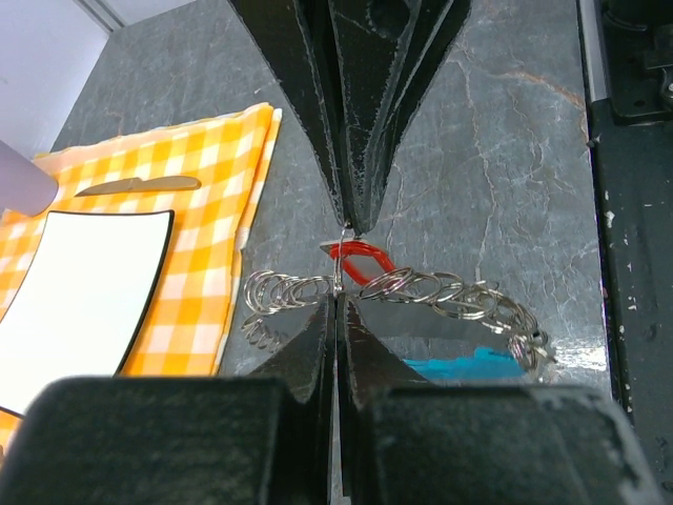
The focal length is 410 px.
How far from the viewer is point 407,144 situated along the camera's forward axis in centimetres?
35.3

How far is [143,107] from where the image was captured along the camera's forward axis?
558 millimetres

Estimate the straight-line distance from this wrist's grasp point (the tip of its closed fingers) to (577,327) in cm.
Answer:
17.4

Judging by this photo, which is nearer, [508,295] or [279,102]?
[508,295]

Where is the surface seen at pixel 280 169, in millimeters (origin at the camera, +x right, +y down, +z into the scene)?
(-61, -81, 400)

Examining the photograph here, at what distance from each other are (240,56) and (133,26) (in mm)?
312

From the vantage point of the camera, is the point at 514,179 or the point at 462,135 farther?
the point at 462,135

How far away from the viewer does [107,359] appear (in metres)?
0.362

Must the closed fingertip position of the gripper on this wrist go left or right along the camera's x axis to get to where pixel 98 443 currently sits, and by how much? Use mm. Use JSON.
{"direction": "left", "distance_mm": 17}

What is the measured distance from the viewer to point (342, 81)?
9.5 cm

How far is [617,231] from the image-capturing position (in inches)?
10.14

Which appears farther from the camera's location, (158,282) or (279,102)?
(279,102)

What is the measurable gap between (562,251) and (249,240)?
25.4 centimetres

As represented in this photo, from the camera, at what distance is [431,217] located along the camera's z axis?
31.5cm

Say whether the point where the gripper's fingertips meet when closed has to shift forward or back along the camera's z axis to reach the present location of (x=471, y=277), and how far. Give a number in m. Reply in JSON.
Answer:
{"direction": "forward", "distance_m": 0.134}

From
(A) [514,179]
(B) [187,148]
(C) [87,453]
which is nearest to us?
(C) [87,453]

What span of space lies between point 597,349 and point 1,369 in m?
0.528

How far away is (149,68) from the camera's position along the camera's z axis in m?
0.599

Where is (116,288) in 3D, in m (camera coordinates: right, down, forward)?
(-0.221, 0.034, 0.399)

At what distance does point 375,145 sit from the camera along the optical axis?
0.356 feet

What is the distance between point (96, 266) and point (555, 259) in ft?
1.397

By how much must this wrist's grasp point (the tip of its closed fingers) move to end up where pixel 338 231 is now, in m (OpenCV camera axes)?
(-0.002, -0.037, 0.194)

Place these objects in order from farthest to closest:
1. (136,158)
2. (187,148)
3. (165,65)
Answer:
1. (165,65)
2. (136,158)
3. (187,148)

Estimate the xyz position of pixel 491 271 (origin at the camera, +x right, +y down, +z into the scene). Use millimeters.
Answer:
(101, 12, 280)

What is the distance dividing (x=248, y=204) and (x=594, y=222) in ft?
0.925

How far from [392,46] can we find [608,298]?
0.233 metres

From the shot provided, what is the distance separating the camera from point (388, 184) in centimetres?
34.3
